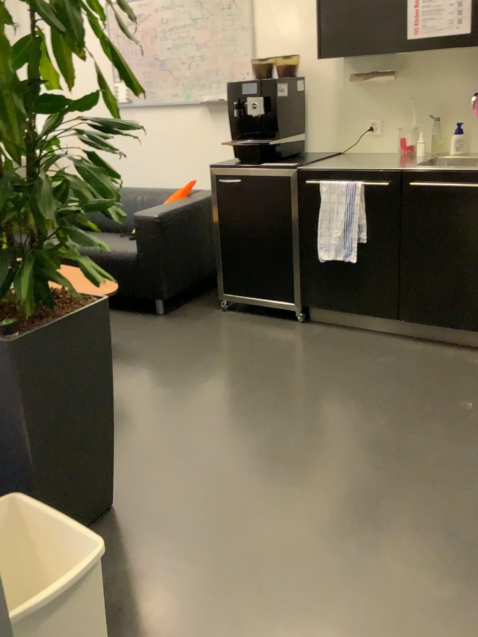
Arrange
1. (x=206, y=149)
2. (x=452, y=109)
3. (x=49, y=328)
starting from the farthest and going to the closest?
(x=206, y=149) → (x=452, y=109) → (x=49, y=328)

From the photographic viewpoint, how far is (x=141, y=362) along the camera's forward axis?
3.42 metres

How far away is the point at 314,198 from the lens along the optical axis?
344 cm

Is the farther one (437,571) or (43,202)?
(437,571)

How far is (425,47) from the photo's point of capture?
318cm

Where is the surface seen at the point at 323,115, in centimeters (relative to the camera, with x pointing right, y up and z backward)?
(51, 123, -394)

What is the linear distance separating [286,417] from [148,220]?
1714 millimetres

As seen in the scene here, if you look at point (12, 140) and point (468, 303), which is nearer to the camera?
point (12, 140)

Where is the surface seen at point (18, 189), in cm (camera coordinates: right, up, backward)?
(-58, 34, -169)

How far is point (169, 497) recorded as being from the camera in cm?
230

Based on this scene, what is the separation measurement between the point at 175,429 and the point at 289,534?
31.8 inches

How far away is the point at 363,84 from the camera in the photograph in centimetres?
373

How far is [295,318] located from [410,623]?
7.20 ft

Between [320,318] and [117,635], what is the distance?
7.56 ft

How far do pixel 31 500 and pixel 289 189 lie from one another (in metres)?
2.23

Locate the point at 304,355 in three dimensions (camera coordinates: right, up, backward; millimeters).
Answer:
(339, -191, -3388)

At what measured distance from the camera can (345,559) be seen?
1963 millimetres

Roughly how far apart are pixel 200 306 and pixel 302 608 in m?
2.62

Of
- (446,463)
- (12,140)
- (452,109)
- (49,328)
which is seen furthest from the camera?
(452,109)

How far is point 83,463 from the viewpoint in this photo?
6.84 feet

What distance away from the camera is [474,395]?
2874 mm

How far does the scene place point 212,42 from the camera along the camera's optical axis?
415cm

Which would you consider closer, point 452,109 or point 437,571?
point 437,571
